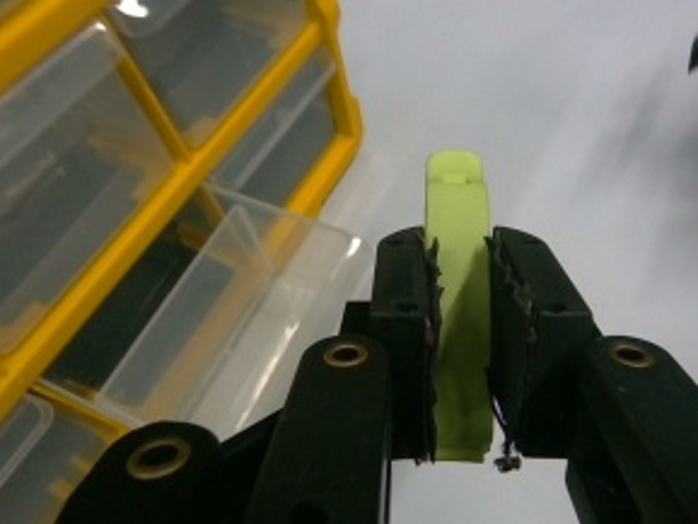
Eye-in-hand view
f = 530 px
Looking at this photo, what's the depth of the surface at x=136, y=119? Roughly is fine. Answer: Around 24cm.
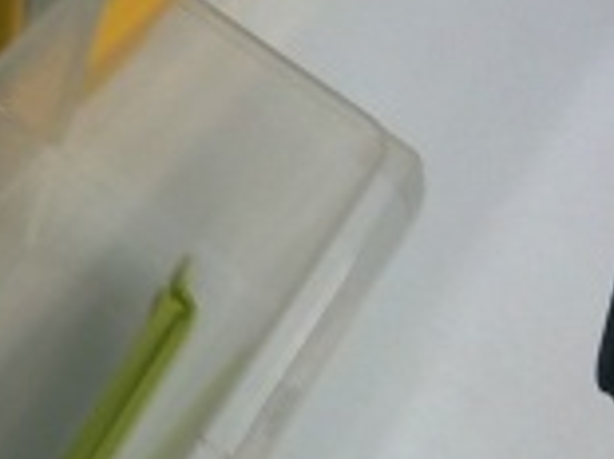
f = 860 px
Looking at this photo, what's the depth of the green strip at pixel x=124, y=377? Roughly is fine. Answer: Around 20cm.
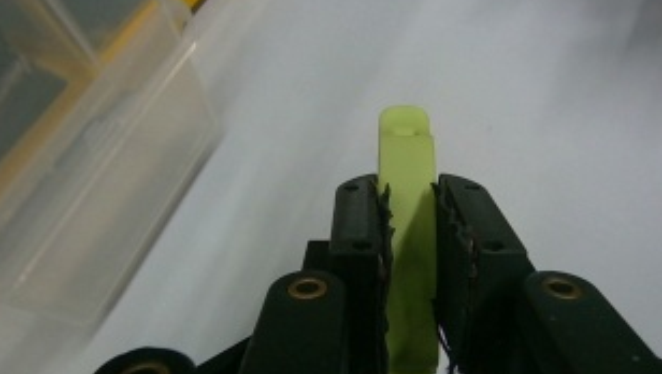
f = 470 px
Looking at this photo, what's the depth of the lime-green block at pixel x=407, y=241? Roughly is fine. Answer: Around 9cm.
